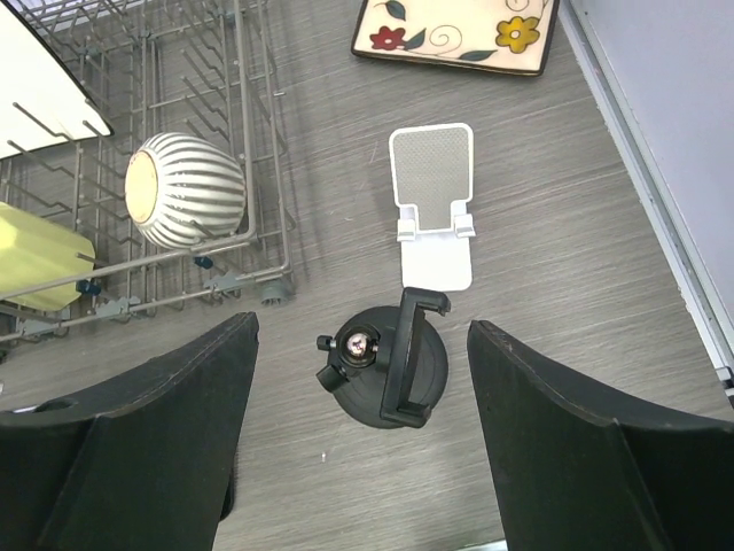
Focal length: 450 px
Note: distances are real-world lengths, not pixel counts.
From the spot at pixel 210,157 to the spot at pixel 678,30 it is 42.9 centimeters.
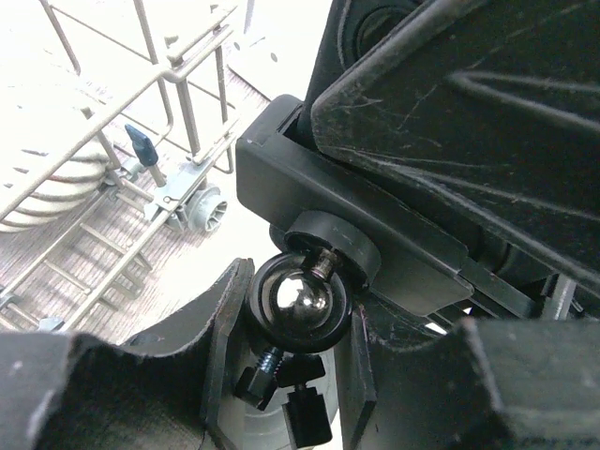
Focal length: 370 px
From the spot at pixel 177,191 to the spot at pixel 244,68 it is 19.3 centimeters.
